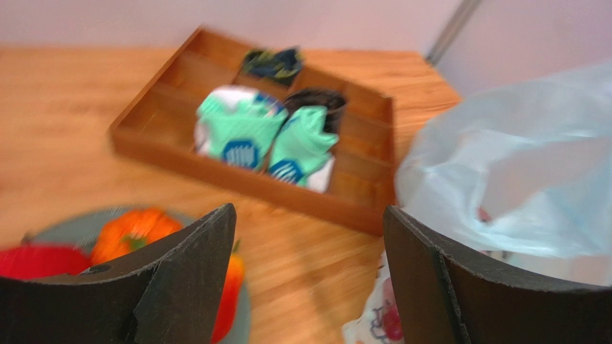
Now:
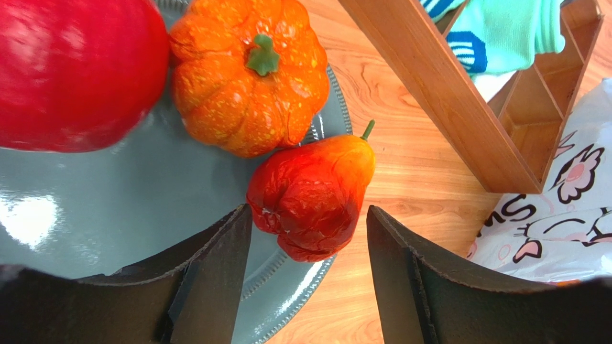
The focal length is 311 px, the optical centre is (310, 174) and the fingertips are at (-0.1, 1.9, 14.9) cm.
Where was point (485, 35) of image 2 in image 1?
[293, 155]
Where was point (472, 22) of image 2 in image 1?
[282, 153]
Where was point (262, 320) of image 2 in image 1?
out of view
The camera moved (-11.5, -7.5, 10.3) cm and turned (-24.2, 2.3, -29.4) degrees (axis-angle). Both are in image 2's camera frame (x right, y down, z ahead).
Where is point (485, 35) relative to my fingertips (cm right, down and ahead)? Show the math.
Match in image 1: (293, 155)
Lens distortion: small
Corrected for the turn = (293, 155) rotated by (24.2, -2.3, 29.4) degrees = (327, 6)
Disparity in x = 327 - 485 = -158 px
Pixels from centre = 327 - 310 = 17 px
Depth = (focal length * move right - pixels from centre * move ahead) / disparity = (311 * (-11.5) - 17 * 10.3) / (-158) = (-3576.5 - 175.1) / (-158) = -3751.6 / (-158) = 23.7 cm
Right of the camera ~ 13.5 cm
Down from the camera ~ -10.8 cm
Offset = (right, down, depth) - fingertips = (13.5, -10.8, 23.7) - (-0.1, 1.9, 14.9) = (13.6, -12.7, 8.8) cm
Between the fingers? no
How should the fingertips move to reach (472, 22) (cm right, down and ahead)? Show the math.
Match in image 1: (282, 153)
Lens distortion: small
Corrected for the turn = (282, 153) rotated by (24.2, -2.3, 29.4) degrees = (318, -3)
Disparity in x = 318 - 472 = -154 px
Pixels from centre = 318 - 310 = 8 px
Depth = (focal length * move right - pixels from centre * move ahead) / disparity = (311 * (-11.5) - 8 * 10.3) / (-154) = (-3576.5 - 82.4) / (-154) = -3658.9 / (-154) = 23.8 cm
Right of the camera ~ 12.6 cm
Down from the camera ~ -11.8 cm
Offset = (right, down, depth) - fingertips = (12.6, -11.8, 23.8) - (-0.1, 1.9, 14.9) = (12.7, -13.7, 8.9) cm
Between the fingers? no
